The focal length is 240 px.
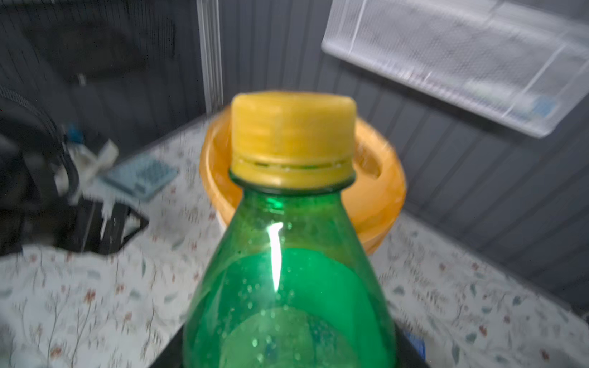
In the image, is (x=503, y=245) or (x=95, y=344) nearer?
(x=95, y=344)

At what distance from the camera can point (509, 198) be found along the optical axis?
55.2 centimetres

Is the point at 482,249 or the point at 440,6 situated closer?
the point at 440,6

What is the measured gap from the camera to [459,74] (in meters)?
0.40

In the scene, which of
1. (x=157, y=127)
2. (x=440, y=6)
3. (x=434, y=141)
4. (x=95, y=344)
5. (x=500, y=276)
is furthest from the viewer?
(x=157, y=127)

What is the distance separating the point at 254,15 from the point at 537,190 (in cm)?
77.4

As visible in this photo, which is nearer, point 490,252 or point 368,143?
point 368,143

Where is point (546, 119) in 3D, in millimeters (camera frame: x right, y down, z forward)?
(383, -93, 364)

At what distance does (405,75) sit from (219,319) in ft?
1.51

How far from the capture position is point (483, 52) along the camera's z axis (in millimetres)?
371

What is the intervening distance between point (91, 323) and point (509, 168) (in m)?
0.84

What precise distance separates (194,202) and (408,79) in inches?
20.79

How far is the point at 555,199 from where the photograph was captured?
1.660ft

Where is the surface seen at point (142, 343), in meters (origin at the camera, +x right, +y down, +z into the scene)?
(-0.251, 0.245, 0.410)

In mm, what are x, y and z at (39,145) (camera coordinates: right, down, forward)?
(-250, -36, 230)

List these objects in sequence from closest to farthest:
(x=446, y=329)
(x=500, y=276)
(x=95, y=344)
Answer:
(x=95, y=344) → (x=446, y=329) → (x=500, y=276)

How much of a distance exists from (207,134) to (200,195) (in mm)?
338

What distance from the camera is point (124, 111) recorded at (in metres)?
0.63

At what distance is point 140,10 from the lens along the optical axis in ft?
1.76

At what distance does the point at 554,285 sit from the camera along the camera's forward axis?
1.985ft

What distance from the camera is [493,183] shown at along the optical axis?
551mm

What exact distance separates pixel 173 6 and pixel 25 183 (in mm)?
582

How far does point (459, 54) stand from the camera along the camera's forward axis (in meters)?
0.38
